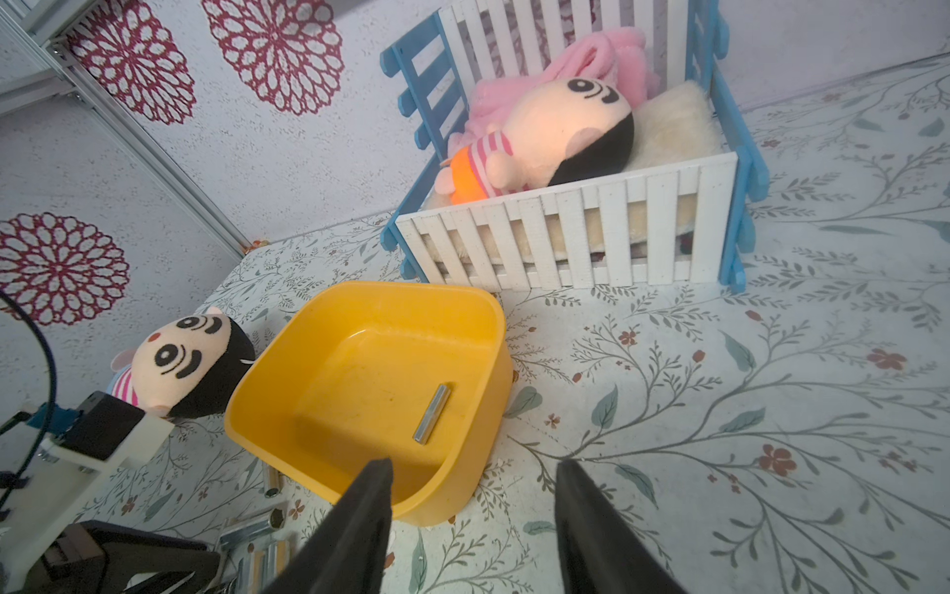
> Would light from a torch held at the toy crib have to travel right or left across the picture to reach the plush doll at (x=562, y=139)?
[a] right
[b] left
[b]
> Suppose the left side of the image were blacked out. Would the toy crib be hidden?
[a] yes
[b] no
[b]
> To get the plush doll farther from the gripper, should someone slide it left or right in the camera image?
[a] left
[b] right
[b]
